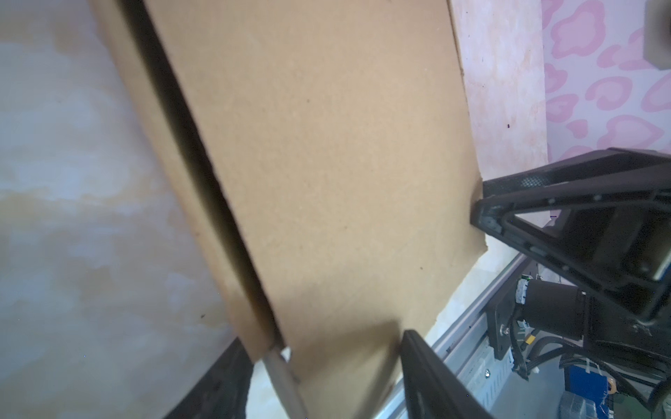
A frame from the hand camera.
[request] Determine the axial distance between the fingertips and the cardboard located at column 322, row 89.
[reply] 1.7 centimetres
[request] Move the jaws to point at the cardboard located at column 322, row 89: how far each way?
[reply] left 0.0 centimetres and up 8.6 centimetres
